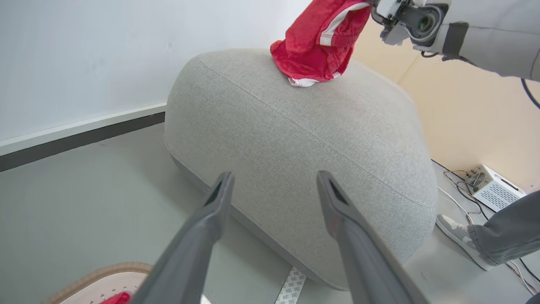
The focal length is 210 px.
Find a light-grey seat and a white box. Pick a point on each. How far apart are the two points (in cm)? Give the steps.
Light-grey seat: pixel (295, 139), depth ~ 32.7 cm
White box: pixel (496, 192), depth ~ 115.4 cm
Offset across the image ~ 132.0 cm
Depth offset = 115.4 - 32.7 = 82.7 cm
Straight-line distance = sqrt(offset across the image**2 + depth offset**2) = sqrt(132.0**2 + 82.7**2) = 155.8 cm
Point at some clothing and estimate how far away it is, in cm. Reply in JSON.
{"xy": [316, 46], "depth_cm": 36.2}
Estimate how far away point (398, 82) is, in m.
1.302
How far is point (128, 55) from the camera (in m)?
0.488
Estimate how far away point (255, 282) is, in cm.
44.1
